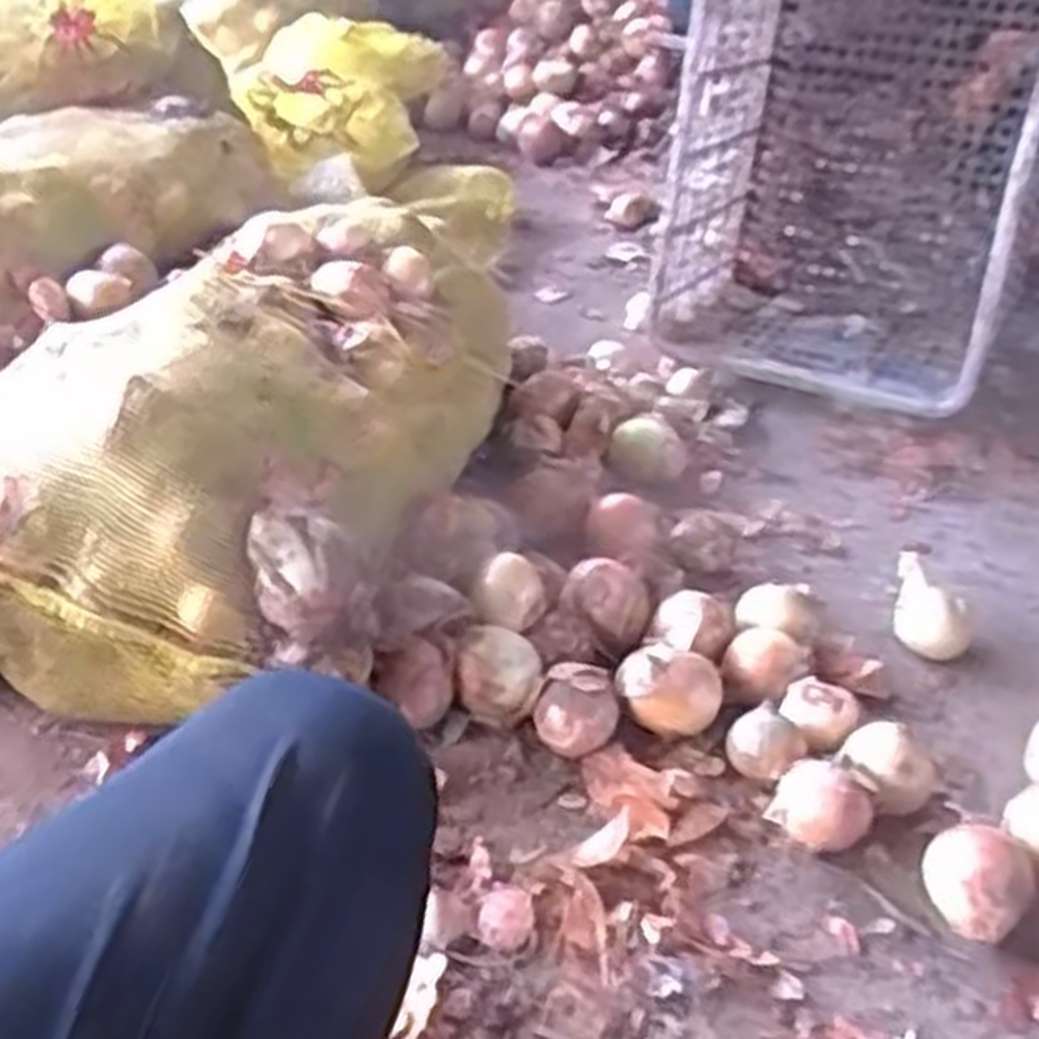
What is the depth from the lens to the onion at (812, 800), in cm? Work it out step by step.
Opposite edges: (778, 780), (868, 831)
Physical size across the view ~ 7.2 cm
Size in the image = sqrt((868 - 778)**2 + (831 - 780)**2) = 103 px
Focal length ~ 1230 px
Depth = focal length * physical size / size in the image = 1230 * 7.2 / 103 = 86.0 cm
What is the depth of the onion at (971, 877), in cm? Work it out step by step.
Opposite edges: (978, 823), (978, 942)
Physical size across the view ~ 7.7 cm
Size in the image = 942 - 823 = 119 px
Depth = focal length * physical size / size in the image = 1230 * 7.7 / 119 = 79.6 cm
